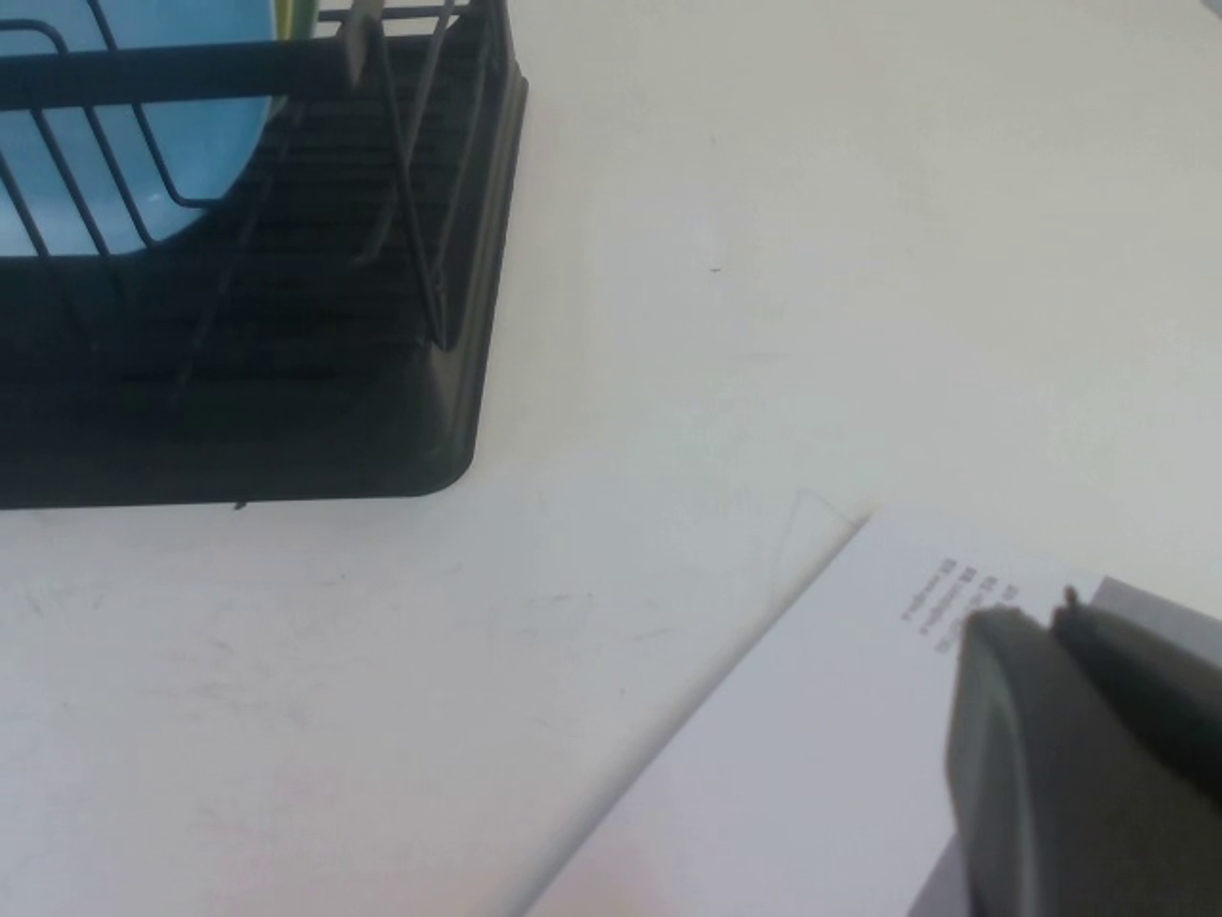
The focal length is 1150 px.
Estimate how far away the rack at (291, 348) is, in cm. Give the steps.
True size ~ 12.4 cm
Opposite edges: (263, 44), (263, 499)
Size in the image = 499 - 44 = 455 px
Depth = focal length * true size / size in the image = 1150 * 12.4 / 455 = 31.3 cm
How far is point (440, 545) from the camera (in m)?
0.313
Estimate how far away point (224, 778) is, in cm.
25.8
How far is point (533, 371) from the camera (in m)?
0.372
